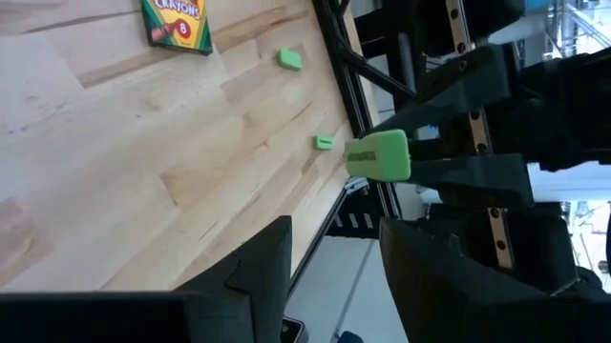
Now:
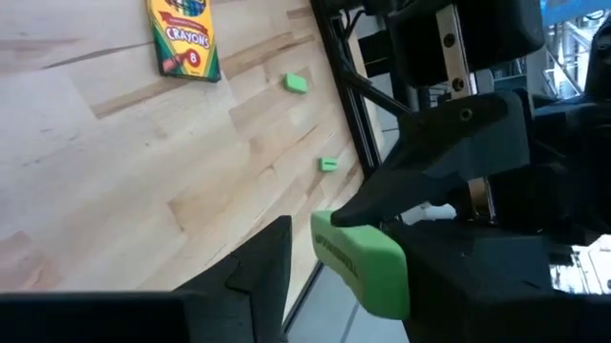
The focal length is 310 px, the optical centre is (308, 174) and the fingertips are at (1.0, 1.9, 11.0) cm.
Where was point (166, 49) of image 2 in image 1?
[154, 17]
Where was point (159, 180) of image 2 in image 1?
[151, 153]
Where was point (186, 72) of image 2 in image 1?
[176, 43]
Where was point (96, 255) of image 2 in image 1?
[88, 226]
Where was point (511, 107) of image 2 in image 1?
[494, 54]
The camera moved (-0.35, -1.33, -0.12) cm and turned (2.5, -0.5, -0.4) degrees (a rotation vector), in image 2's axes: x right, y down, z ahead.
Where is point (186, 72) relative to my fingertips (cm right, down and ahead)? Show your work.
In image 1: (176, 43)
Lens distortion: small
With the camera's turn undone = (176, 43) rotated by (-2.5, 0.5, 0.4) degrees = (182, 58)
Parallax in y = 58 - 72 = -14 px
Pixels from centre = 58 - 174 = -116 px
Depth = (focal length * move down - pixels from centre * move ahead) / parallax = (310 * (-1.33) - (-116) * (-0.12)) / (-14) = (-412.3 - 13.92) / (-14) = -426.22 / (-14) = 30.4 cm
Right of the camera = (x - centre x) * depth / focal length = (186 - 308) * 30.4 / 310 = -12.0 cm
Down from the camera = (y - centre y) * depth / focal length = (72 - 174) * 30.4 / 310 = -10.0 cm
Offset = (right, down, depth) - fingertips = (-12.0, -10.0, 30.4) - (1.0, 1.9, 11.0) = (-13.0, -11.9, 19.4) cm
Between the fingers? no
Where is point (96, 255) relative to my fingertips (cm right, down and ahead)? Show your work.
In image 1: (88, 226)
Lens distortion: small
With the camera's turn undone = (88, 226) rotated by (-2.5, 0.5, 0.4) degrees = (90, 238)
Parallax in y = 238 - 255 = -17 px
Pixels from centre = 238 - 174 = 64 px
Depth = (focal length * move down - pixels from centre * move ahead) / parallax = (310 * (-1.33) - 64 * (-0.12)) / (-17) = (-412.3 - (-7.68)) / (-17) = -404.62 / (-17) = 23.8 cm
Right of the camera = (x - centre x) * depth / focal length = (96 - 308) * 23.8 / 310 = -16.3 cm
Down from the camera = (y - centre y) * depth / focal length = (255 - 174) * 23.8 / 310 = 6.2 cm
Offset = (right, down, depth) - fingertips = (-16.3, 6.2, 23.8) - (1.0, 1.9, 11.0) = (-17.3, 4.3, 12.8) cm
Between the fingers? no
